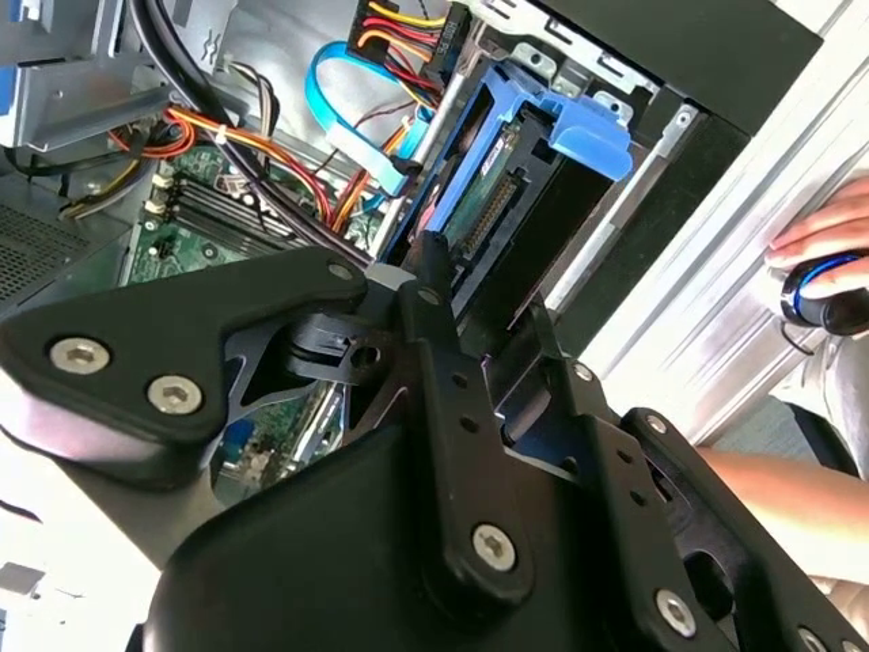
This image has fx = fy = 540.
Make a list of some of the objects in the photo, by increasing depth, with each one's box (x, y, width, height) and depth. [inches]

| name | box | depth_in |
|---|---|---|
| green circuit board | [444, 124, 77, 130] | 5.6 |
| blue flat cable | [306, 42, 122, 155] | 7.3 |
| black cable | [129, 0, 242, 268] | 9.1 |
| orange wire bundle | [167, 107, 164, 112] | 10.8 |
| black cable | [231, 61, 50, 75] | 12.0 |
| orange wire bundle | [109, 111, 87, 48] | 12.8 |
| green circuit board | [172, 147, 57, 39] | 14.2 |
| black cable | [3, 148, 125, 30] | 14.5 |

